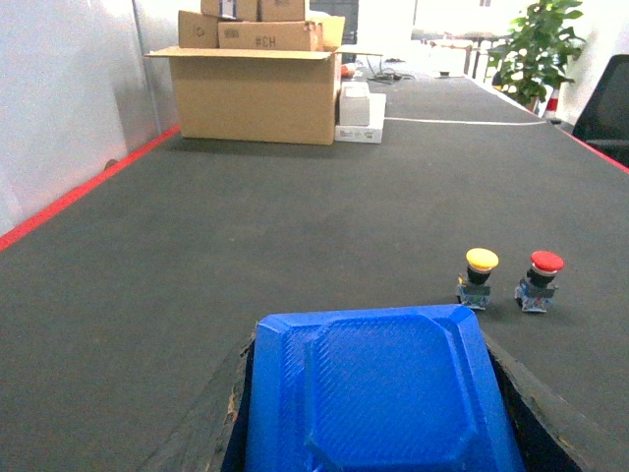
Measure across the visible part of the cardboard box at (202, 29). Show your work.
Physical size ≈ 10.4 cm
Endpoints: (179, 29), (217, 29)
Apparent size = 217 − 179 = 38 px
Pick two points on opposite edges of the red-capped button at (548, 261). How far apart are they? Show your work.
Physical size ≈ 3.9 cm
Endpoints: (532, 261), (563, 261)
Apparent size = 563 − 532 = 31 px
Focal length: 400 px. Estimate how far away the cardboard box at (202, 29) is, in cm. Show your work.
Distance = focal length × physical size / apparent size = 400 × 10.4 / 38 = 109.5 cm
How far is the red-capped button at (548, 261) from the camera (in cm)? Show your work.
Distance = focal length × physical size / apparent size = 400 × 3.9 / 31 = 50.3 cm
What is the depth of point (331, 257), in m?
0.65
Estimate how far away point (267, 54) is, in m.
0.98
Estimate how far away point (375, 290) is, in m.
0.57
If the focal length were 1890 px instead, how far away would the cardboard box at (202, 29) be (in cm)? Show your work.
Distance = focal length × physical size / apparent size = 1890 × 10.4 / 38 = 517.3 cm
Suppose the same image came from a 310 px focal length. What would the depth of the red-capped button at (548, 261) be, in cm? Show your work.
Distance = focal length × physical size / apparent size = 310 × 3.9 / 31 = 39.0 cm
